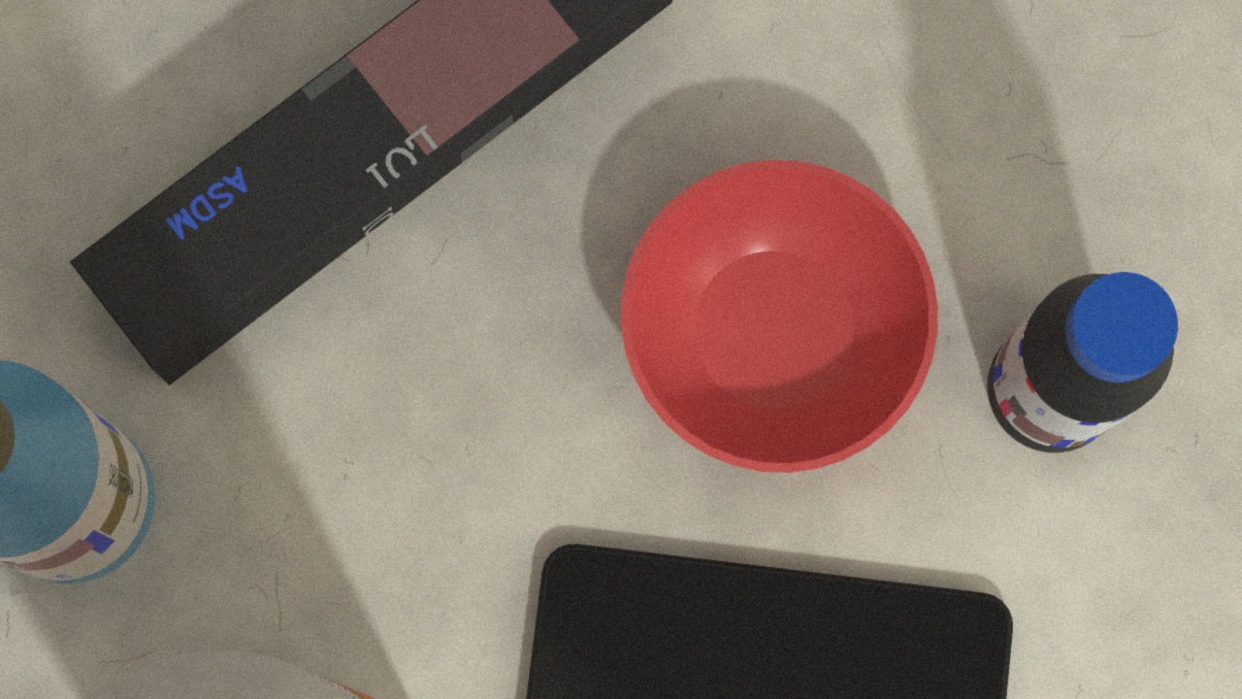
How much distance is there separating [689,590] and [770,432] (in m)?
0.06

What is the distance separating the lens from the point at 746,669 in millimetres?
859

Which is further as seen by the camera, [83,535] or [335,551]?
[335,551]

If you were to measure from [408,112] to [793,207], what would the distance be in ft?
0.43

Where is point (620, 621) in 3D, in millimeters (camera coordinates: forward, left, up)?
(861, 0, -88)

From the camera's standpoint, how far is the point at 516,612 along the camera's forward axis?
869 mm

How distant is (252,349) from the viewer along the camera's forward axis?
0.88 meters

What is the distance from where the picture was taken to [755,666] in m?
0.86

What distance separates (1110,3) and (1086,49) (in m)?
0.02

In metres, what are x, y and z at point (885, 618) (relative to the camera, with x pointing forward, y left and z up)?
(0.862, -0.085, -0.087)

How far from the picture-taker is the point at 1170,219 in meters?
0.89

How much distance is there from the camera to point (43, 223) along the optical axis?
889 mm

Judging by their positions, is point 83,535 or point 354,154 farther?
point 354,154

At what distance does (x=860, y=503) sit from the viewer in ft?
2.88

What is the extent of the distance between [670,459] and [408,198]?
12.2 cm

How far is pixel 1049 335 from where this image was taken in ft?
2.58

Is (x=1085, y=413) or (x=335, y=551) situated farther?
(x=335, y=551)
